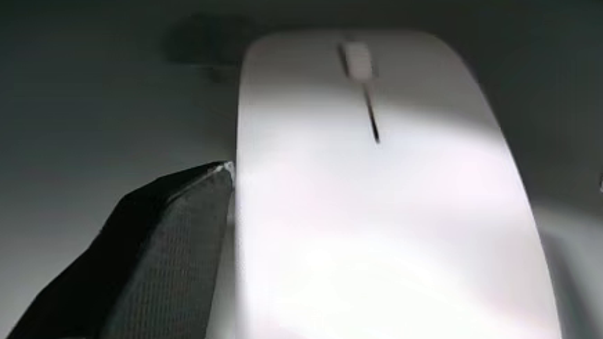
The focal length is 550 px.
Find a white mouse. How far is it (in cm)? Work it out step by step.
Pixel: (383, 224)
Opposite edges: (235, 247), (539, 241)
Size in the image = √((539 − 235)² + (247 − 241)²) = 304 px
Real size ≈ 5.2 cm
Depth = focal length × real size / size in the image = 550 × 5.2 / 304 = 9.4 cm
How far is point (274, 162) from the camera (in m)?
0.10
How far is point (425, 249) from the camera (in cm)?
9.2
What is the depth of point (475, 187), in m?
0.10
